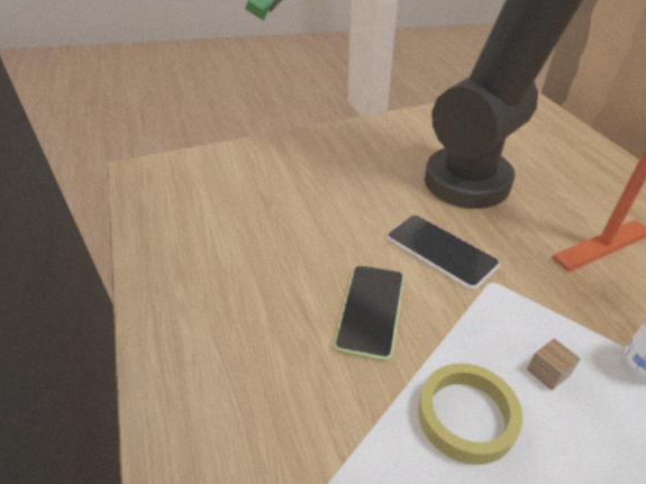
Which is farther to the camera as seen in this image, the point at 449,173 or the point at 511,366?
the point at 449,173

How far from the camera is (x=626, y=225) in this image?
2.370 ft

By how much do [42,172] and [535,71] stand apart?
752 millimetres

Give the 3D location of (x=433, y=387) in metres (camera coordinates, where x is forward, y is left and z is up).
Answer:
(0.513, -0.114, -0.151)

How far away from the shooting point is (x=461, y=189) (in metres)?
0.75

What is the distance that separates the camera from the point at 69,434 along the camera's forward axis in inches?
24.90

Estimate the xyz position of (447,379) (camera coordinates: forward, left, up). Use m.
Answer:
(0.529, -0.133, -0.146)

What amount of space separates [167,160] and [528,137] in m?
0.66

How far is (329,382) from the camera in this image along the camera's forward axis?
1.795 feet

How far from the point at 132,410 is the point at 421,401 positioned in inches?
12.05

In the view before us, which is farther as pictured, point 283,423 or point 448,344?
point 448,344

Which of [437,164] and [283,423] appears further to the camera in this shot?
[437,164]

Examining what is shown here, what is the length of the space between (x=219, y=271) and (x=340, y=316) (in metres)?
0.18

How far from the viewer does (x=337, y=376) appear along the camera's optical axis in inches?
21.74

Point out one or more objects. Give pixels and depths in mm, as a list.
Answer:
- phone [444, 252]: 688 mm
- block [553, 364]: 524 mm
- cube [260, 1]: 932 mm

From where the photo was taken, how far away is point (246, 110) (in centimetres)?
279.8

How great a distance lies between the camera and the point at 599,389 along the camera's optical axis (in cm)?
54.0

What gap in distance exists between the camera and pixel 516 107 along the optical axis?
0.68 meters
